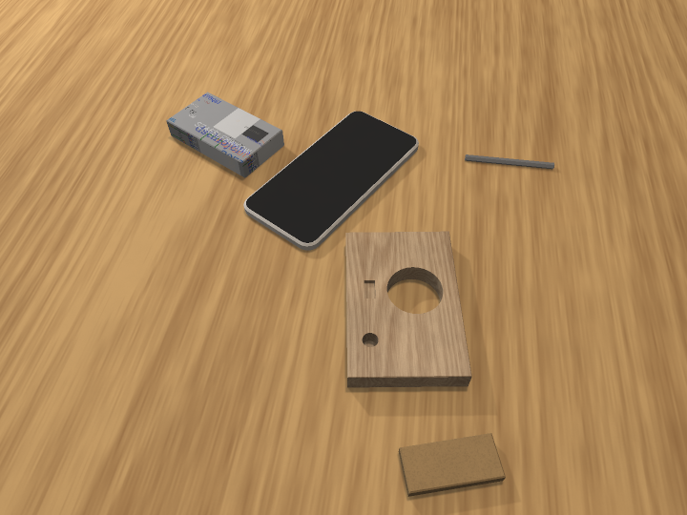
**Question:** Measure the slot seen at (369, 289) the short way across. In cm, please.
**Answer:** 0.8

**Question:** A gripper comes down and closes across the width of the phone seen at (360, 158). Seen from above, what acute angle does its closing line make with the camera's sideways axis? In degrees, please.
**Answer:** 39

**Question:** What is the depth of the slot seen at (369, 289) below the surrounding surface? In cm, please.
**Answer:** 0.3

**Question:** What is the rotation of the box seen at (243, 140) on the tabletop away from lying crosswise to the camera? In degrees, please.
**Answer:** 37

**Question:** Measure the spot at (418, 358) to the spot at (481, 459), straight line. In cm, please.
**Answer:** 7.0

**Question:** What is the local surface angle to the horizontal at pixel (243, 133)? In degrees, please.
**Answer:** 0

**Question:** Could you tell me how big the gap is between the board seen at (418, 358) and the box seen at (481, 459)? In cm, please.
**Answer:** 3.4

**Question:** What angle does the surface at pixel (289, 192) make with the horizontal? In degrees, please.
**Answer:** 0

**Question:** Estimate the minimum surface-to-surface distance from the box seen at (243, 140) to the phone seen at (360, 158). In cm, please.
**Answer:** 2.2

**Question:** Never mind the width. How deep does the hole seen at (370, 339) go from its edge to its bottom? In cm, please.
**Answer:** 1.1

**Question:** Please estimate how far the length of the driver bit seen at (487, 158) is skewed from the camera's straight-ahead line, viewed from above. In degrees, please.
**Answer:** 81

